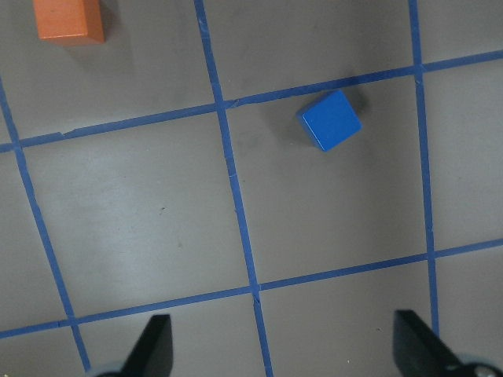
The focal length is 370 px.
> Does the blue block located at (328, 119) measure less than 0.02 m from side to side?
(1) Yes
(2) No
2
